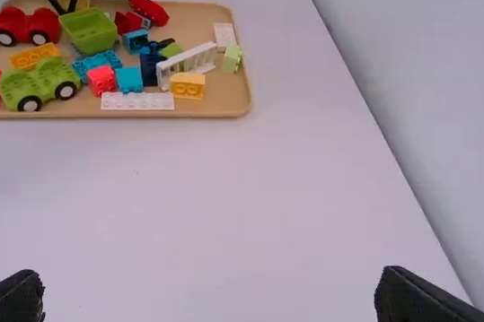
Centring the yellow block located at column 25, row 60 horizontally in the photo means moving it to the right.
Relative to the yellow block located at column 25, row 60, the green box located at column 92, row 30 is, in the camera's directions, 0.08 m right, 0.06 m up and 0.05 m forward.
